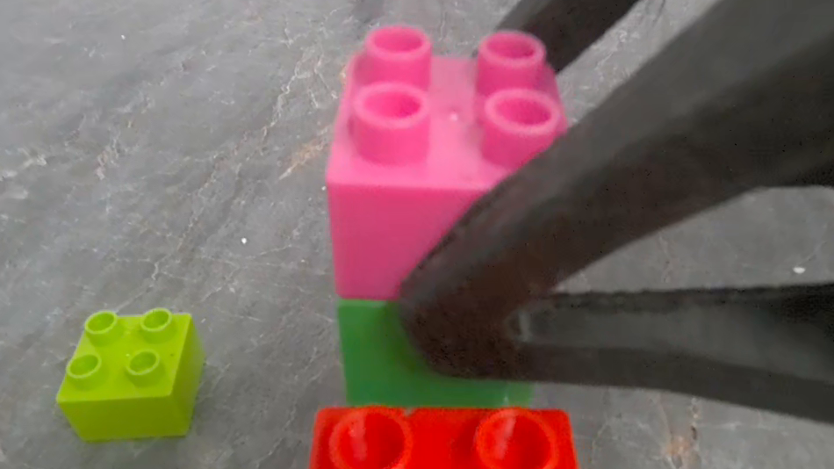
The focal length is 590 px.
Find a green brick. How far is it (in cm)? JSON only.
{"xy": [137, 366], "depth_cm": 17.3}
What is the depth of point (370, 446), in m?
0.07
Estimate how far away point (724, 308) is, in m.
0.08
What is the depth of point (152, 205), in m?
0.26
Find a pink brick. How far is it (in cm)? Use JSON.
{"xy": [388, 205], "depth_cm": 7.3}
